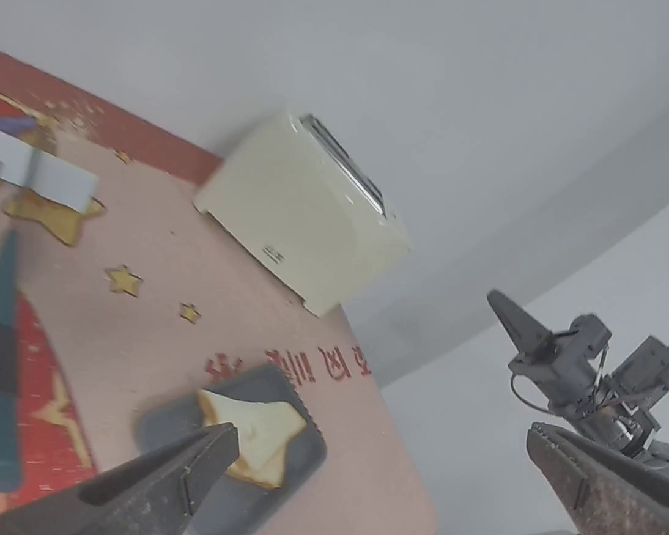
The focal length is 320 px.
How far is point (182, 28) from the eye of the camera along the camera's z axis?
27.5 cm

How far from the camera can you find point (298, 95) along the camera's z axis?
1.196 ft

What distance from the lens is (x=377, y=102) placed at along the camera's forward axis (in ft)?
1.299

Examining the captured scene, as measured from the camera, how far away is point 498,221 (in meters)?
0.637

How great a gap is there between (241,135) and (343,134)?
0.135 m

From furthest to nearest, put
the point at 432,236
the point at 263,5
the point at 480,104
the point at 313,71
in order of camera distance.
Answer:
the point at 432,236, the point at 480,104, the point at 313,71, the point at 263,5

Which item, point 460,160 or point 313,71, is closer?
point 313,71

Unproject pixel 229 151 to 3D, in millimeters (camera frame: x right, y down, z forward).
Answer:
(-138, -150, 393)

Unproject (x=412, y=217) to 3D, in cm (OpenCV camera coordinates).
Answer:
(14.1, -9.2, 56.3)

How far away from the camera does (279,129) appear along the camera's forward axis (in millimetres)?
372

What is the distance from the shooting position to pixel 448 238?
62.9 cm

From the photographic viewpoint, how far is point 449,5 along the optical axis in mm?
315

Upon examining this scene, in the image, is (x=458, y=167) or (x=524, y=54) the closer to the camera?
(x=524, y=54)

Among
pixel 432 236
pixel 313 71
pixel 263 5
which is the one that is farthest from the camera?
pixel 432 236

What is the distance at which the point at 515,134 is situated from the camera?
1.587ft

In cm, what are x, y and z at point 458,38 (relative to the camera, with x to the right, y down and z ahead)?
(15.9, -31.0, 34.9)

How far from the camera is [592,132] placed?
20.15 inches

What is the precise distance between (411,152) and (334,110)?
14.3 cm

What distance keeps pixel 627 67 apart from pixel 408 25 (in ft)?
1.629

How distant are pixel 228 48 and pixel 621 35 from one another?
0.653m

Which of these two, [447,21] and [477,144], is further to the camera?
[477,144]

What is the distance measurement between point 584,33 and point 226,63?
552 mm

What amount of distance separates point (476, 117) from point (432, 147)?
87mm
